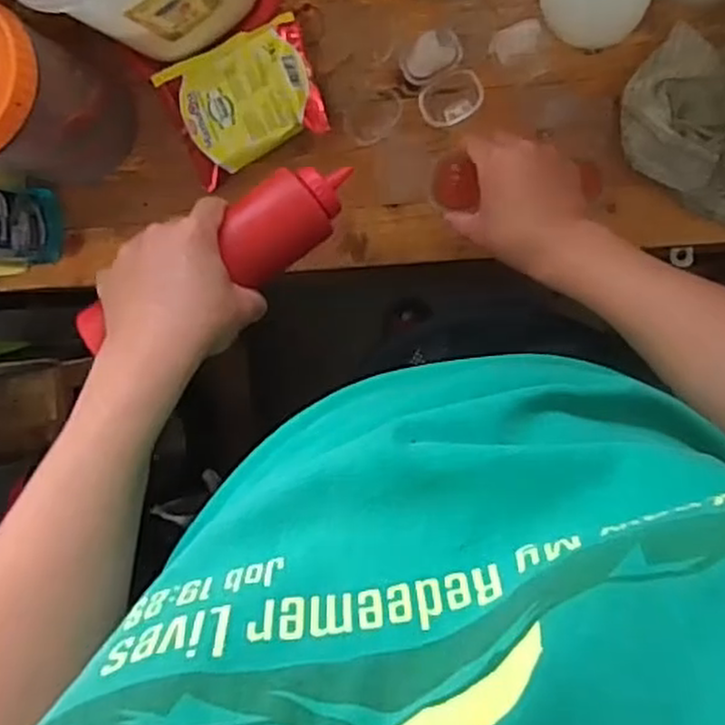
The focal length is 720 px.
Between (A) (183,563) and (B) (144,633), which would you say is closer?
(B) (144,633)

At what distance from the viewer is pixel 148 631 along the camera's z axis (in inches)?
11.08

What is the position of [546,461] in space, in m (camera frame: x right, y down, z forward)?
(0.080, 0.038, 0.308)

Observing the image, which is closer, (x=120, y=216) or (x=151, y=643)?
(x=151, y=643)

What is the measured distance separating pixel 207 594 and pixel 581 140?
1.508 ft

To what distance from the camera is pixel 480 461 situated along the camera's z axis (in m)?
0.31

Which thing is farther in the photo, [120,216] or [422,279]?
[422,279]

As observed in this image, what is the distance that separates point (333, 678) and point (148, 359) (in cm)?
23.8

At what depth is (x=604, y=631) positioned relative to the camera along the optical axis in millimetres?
213

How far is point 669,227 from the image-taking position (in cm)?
58.3

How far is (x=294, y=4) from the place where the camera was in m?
0.61

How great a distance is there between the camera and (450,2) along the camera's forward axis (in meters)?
0.58

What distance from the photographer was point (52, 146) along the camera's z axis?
64.4 centimetres

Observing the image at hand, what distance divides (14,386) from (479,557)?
715 mm

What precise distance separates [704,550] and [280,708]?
14.1 cm

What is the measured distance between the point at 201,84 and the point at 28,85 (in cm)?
15.8

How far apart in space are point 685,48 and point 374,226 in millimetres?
299

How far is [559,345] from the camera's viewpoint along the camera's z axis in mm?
512

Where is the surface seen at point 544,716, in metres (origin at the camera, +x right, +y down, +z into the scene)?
(0.048, 0.088, 0.199)

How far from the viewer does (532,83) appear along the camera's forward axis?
1.871ft

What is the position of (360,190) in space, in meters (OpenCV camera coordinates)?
(0.001, -0.161, 0.627)

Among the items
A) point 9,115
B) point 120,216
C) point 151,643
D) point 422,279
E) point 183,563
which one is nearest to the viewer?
point 151,643

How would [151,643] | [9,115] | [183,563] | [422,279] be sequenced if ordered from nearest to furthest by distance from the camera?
1. [151,643]
2. [183,563]
3. [9,115]
4. [422,279]
